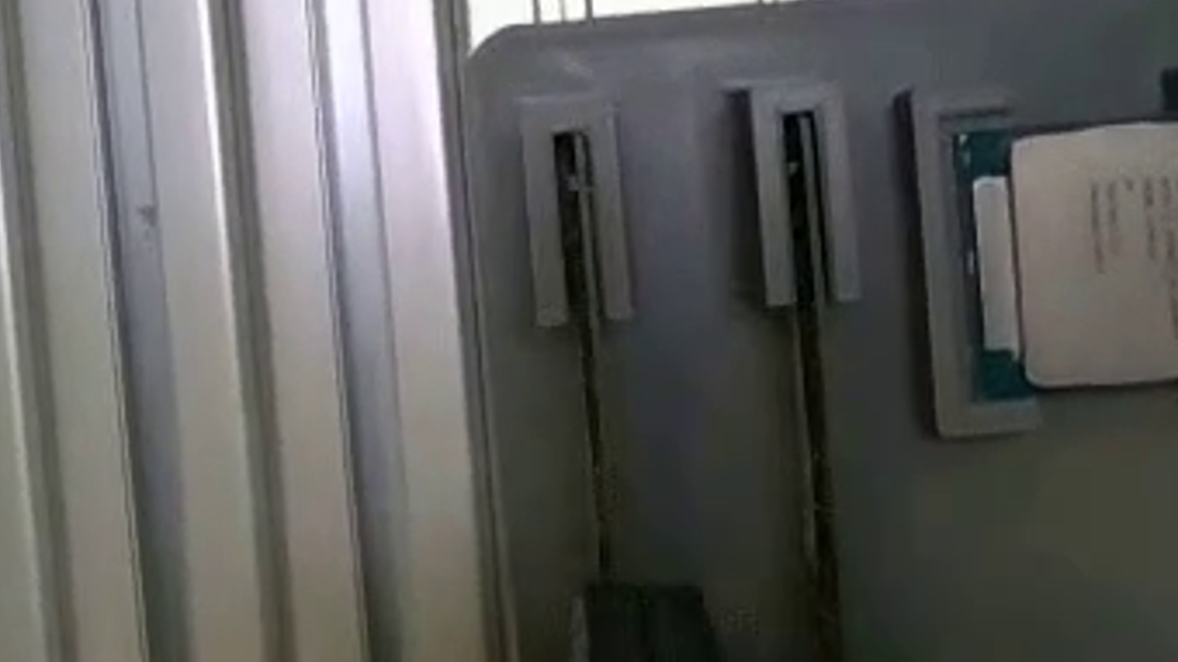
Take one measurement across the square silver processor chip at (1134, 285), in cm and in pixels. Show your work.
Physical size ≈ 4.2 cm
Opposite edges: (1122, 127), (1143, 383)
Apparent size = √((1143 − 1122)² + (383 − 127)²) = 257 px
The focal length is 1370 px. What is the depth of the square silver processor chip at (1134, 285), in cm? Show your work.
Distance = focal length × physical size ÷ apparent size = 1370 × 4.2 ÷ 257 = 22.4 cm
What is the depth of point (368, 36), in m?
0.244
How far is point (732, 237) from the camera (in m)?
0.234
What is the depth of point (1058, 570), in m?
0.236
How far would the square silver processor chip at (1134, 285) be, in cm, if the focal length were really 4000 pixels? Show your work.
Distance = focal length × physical size ÷ apparent size = 4000 × 4.2 ÷ 257 = 65.4 cm
